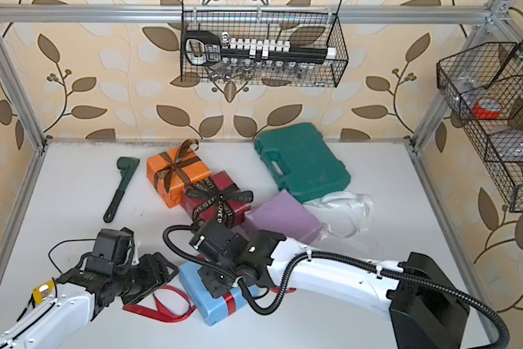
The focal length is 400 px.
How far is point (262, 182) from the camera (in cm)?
112.4
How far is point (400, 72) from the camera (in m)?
1.072
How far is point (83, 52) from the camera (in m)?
1.035
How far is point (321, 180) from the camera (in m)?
1.066
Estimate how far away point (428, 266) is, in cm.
48.7
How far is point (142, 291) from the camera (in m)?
0.778
